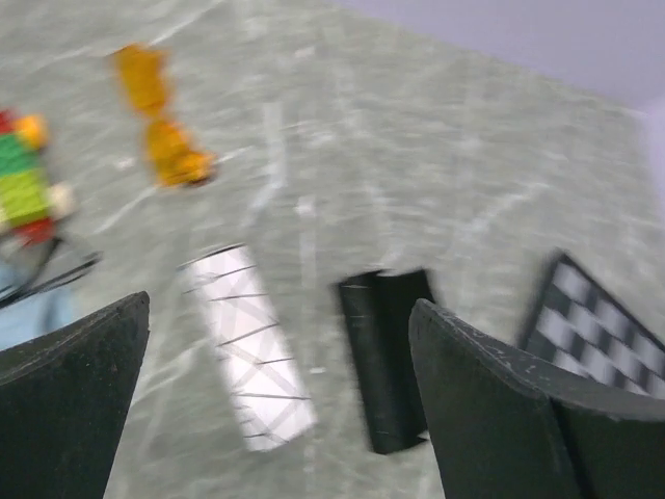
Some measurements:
Tell me which of point (99, 306) and point (54, 414) is more distant from the lens.
A. point (99, 306)
B. point (54, 414)
A
What depth would a depth sensor at the camera report for point (612, 346)?
A. 99.2 cm
B. 57.1 cm
B
Checking: how far is point (43, 187) from my camera right now?
A. 16.2 cm
B. 31.6 cm
B
Estimate the distance from the camera to point (365, 327).
A. 42.1 cm
B. 82.6 cm
A
Quick one: point (212, 327) or point (388, 263), which is farther out from the camera?
A. point (388, 263)
B. point (212, 327)
A
